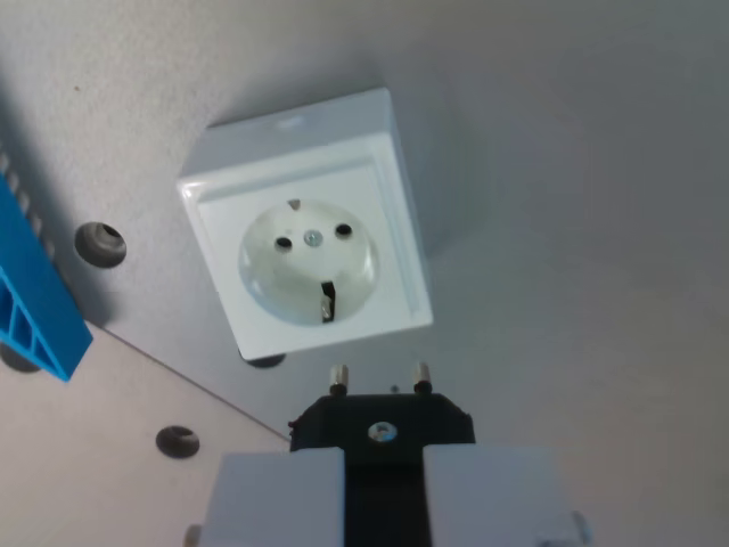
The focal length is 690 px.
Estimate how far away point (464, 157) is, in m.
0.23
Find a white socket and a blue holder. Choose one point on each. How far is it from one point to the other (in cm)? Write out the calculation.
White socket: pixel (297, 194), depth ≈ 18.7 cm
Blue holder: pixel (41, 321), depth ≈ 23.4 cm
Offset in the image plane ≈ 9.7 cm
Depth offset = 23.4 - 18.7 = 4.7 cm
Distance = sqrt(offset in the image plane^2 + depth offset^2) = sqrt(9.7^2 + 4.7^2) = 10.8 cm
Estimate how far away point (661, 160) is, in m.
0.23
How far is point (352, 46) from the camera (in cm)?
21.8
